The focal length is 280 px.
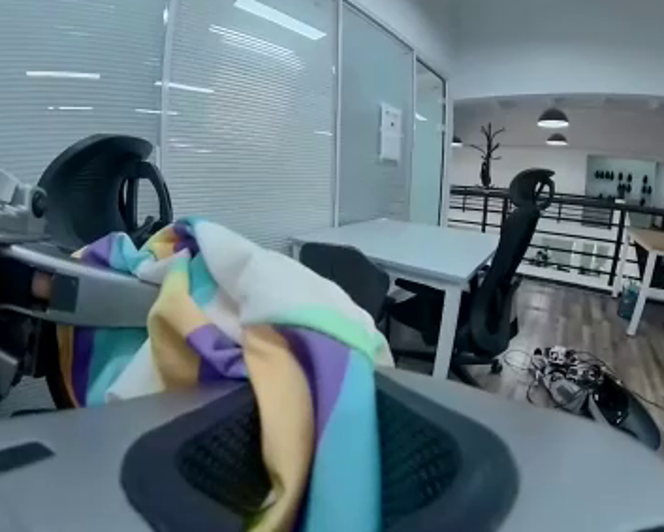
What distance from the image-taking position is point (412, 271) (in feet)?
3.72

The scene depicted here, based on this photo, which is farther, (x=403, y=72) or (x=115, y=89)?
(x=403, y=72)

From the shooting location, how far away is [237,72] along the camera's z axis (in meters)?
1.12

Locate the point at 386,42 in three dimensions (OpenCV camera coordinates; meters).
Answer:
(0.458, -1.798, 1.857)

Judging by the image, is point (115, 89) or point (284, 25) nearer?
point (115, 89)

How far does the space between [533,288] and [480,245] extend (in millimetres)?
1865

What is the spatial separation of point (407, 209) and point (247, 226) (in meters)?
1.68

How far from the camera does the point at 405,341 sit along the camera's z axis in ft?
6.22

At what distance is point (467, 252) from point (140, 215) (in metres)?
1.45

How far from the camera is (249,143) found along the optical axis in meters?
1.28

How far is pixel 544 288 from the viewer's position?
2.65 m

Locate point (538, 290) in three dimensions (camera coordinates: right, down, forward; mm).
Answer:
(2141, 315, 2622)

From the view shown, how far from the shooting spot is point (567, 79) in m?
2.10

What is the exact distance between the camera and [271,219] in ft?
4.94

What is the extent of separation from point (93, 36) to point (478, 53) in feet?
12.08

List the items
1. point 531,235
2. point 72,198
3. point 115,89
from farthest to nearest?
point 531,235 → point 115,89 → point 72,198

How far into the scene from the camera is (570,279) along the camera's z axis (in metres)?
2.69
